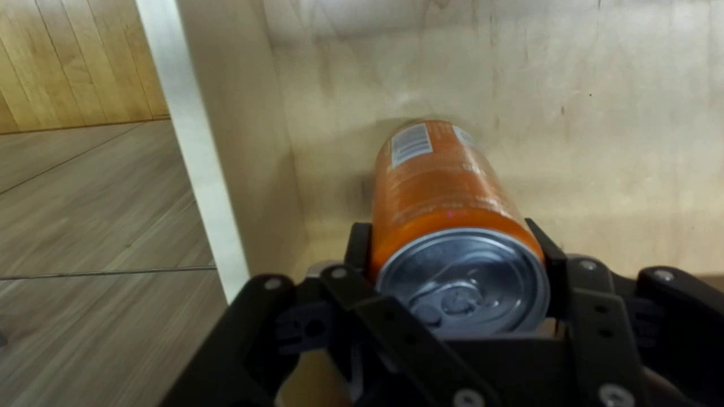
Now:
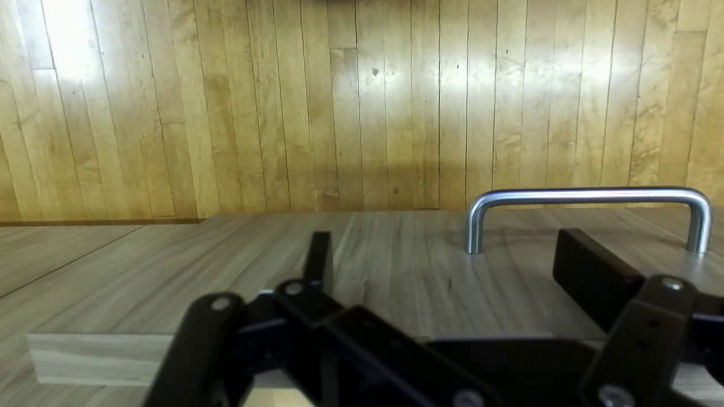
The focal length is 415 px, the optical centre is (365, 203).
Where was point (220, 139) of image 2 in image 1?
hidden
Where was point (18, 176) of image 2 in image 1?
[4, 82]
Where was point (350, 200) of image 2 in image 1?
hidden
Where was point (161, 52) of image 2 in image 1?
out of view
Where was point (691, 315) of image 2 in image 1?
on the gripper
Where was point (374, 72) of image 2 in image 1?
out of view
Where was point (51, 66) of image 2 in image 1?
out of view
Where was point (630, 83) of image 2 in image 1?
out of view
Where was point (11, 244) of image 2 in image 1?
[13, 148]
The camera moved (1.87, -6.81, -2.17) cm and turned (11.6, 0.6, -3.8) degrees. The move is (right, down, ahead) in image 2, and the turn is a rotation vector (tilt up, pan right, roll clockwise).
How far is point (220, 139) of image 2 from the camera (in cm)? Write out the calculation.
In image 1: hidden, so can't triangulate
Estimated depth ~ 93.5 cm
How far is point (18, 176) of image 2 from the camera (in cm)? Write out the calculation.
In image 1: (4, 82)
Lens distortion: small
Corrected for the turn = (4, 82) rotated by (-11.6, -0.6, 3.8) degrees = (18, 146)
Parallax in y = 146 - 176 = -30 px
Pixels from centre = 146 - 203 = -57 px
Depth = (focal length * move down - pixels from centre * move ahead) / parallax = (415 * (-6.81) - (-57) * (-2.17)) / (-30) = (-2826.15 - 123.69) / (-30) = -2949.84 / (-30) = 98.3 cm
